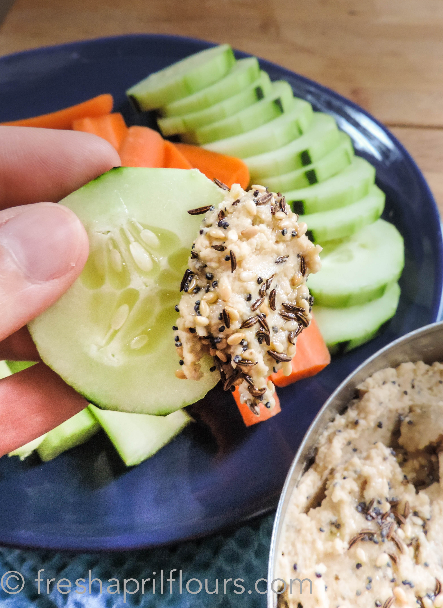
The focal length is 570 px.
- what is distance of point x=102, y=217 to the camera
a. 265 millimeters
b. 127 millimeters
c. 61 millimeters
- b. 127 millimeters
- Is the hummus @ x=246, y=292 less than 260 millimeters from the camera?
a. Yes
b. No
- a. Yes
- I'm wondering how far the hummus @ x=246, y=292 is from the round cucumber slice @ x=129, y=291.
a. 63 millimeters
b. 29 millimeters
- b. 29 millimeters
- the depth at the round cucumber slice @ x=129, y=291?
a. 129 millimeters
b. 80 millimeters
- a. 129 millimeters
